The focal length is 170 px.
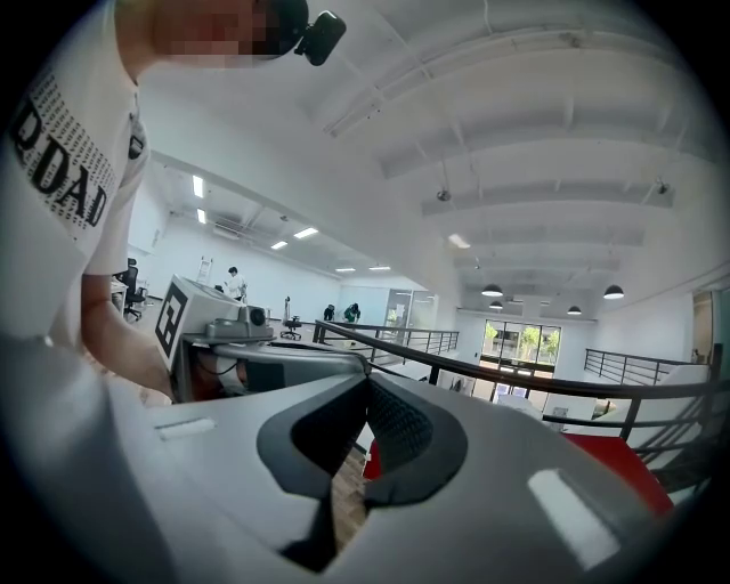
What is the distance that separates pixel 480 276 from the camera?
6408 mm

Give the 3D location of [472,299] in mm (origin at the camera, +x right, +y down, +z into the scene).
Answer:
(4713, 453, 7136)

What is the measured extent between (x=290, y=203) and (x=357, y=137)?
61.09 inches

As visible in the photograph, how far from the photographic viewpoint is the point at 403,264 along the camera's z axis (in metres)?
3.607

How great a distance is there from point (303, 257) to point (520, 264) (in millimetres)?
8077

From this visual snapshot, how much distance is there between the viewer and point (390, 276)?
22.312 ft

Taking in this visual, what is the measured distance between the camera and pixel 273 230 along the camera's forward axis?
5.951 m

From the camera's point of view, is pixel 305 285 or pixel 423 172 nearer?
pixel 423 172

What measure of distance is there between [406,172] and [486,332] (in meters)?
7.868

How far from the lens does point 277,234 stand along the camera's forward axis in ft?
20.586

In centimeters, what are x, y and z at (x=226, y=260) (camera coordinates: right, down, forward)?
(-556.5, -112.4, 546.1)

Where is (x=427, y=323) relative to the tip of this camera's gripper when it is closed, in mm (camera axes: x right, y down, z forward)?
(2119, 1193, 5940)

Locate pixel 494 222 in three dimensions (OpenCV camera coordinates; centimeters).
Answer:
(311.1, -166.3, 356.0)

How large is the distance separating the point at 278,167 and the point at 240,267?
235.25 inches

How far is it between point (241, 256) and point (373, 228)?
6.000 metres

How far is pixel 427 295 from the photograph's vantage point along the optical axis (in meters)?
6.190

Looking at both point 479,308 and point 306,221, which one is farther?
point 479,308

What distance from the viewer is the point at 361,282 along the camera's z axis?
24.027 ft

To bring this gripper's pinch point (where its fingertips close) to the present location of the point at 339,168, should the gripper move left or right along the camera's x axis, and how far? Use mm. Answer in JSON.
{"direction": "left", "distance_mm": 428}

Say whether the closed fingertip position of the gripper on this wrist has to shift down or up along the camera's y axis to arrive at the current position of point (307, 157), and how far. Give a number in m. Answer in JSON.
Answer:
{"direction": "up", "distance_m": 1.707}

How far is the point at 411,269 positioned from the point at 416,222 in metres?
1.135

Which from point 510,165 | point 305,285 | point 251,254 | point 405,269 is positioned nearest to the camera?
point 510,165

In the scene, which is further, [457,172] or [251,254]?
[251,254]

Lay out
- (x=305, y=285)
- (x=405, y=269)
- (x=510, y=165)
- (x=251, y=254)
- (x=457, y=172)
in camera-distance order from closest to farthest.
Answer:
(x=510, y=165)
(x=457, y=172)
(x=405, y=269)
(x=251, y=254)
(x=305, y=285)

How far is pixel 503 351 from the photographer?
6.519 metres

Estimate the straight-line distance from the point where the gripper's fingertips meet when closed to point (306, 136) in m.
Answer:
2.680

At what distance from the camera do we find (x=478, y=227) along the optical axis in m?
3.952
